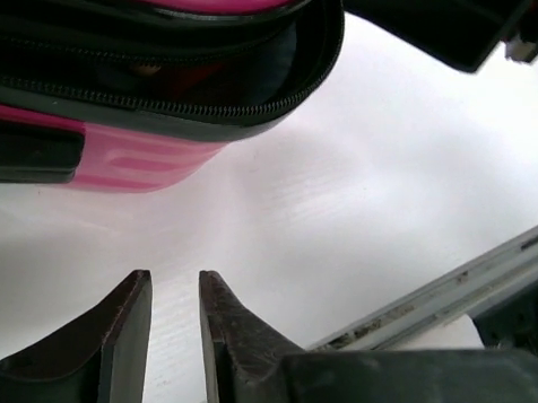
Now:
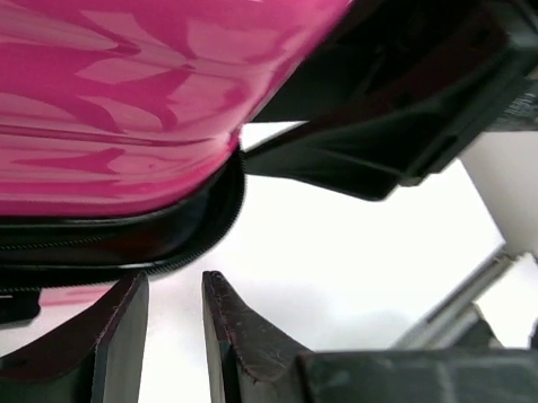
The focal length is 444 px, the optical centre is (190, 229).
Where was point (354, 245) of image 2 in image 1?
[443, 147]
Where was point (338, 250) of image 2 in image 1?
[424, 148]
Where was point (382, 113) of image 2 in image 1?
out of view
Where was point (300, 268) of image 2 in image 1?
[379, 157]
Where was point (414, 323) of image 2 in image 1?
[504, 242]
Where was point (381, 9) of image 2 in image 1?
out of view
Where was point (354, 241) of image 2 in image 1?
[444, 142]
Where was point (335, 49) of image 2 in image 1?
out of view
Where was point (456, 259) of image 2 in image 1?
out of view
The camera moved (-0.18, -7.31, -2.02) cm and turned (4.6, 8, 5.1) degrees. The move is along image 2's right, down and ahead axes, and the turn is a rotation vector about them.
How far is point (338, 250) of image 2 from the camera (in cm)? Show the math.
In image 1: (424, 148)
Lens distortion: small
Corrected for the turn = (424, 148) rotated by (-4.6, -8, -5.1) degrees = (342, 172)
Shift in y = 172 - 250 = -78 px
Pixels from centre = 172 - 229 = -57 px
Depth = (focal length * move down - pixels from centre * move ahead) / shift = (444 * (-7.31) - (-57) * (-2.02)) / (-78) = (-3245.64 - 115.14) / (-78) = -3360.78 / (-78) = 43.1 cm
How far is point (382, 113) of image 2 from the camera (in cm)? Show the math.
In image 1: out of view, so can't triangulate
Estimated depth ≈ 18.5 cm
